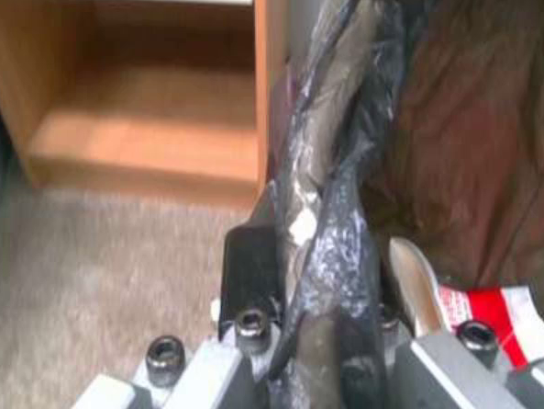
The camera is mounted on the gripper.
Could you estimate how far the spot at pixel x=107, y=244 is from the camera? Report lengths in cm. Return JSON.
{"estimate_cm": 70.3}
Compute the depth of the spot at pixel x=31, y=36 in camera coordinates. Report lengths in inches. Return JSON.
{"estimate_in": 27.3}
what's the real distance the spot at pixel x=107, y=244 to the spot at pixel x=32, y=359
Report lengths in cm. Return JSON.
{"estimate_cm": 16.8}
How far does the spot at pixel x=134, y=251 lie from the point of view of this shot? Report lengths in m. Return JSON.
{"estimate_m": 0.698}
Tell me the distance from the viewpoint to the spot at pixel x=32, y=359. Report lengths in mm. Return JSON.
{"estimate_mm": 599}
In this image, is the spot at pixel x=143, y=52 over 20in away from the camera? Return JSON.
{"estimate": true}
